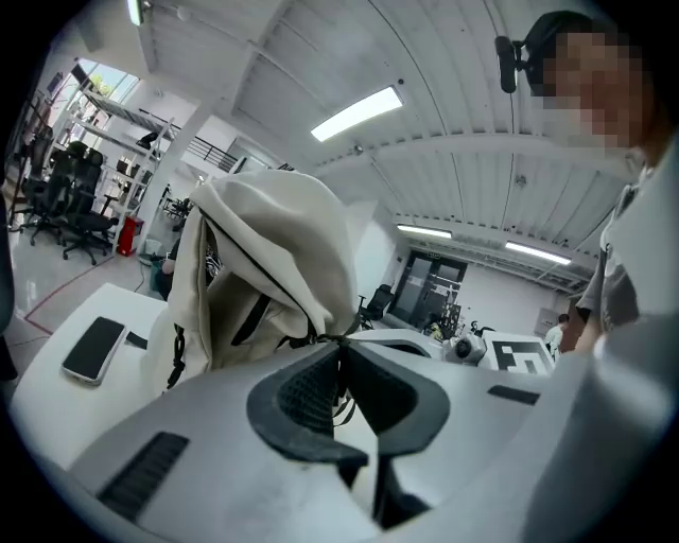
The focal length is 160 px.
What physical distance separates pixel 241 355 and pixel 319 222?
16.9 cm

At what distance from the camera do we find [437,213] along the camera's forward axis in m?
2.862

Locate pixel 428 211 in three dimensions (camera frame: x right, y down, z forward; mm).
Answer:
(1812, -1139, 2974)

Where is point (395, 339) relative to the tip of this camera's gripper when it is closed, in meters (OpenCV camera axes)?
(0.048, 0.021, 0.040)

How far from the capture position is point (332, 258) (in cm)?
16.1

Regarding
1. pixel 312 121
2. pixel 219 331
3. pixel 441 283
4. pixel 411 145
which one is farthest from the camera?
pixel 441 283

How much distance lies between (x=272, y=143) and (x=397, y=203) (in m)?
2.745

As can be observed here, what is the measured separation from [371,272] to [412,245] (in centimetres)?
185.4

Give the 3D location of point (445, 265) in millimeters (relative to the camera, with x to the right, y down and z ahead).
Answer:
(3064, -29, 4203)

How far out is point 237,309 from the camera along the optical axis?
0.150 meters

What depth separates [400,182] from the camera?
2.538 metres

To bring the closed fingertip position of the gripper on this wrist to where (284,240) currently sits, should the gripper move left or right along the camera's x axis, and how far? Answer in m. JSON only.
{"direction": "left", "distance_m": 0.059}

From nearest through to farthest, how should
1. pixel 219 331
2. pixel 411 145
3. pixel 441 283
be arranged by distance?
pixel 219 331 → pixel 411 145 → pixel 441 283

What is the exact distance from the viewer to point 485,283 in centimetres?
330.7

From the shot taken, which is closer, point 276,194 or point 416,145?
point 276,194

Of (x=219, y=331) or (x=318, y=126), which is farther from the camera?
(x=318, y=126)

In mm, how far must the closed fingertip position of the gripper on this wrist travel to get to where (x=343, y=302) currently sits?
77

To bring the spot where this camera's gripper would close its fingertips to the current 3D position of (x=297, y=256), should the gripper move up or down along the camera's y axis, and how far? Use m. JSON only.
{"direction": "up", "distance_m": 0.064}

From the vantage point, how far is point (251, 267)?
126 mm

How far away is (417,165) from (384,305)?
8.663 ft

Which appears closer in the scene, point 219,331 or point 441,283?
point 219,331

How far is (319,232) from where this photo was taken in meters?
0.148

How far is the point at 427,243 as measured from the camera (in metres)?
4.328

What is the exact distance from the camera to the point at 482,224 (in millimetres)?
2332

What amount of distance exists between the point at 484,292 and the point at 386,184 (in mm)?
3625

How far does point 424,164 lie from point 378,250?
85.74 inches

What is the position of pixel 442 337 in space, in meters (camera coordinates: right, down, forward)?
(0.992, 0.689, 1.321)
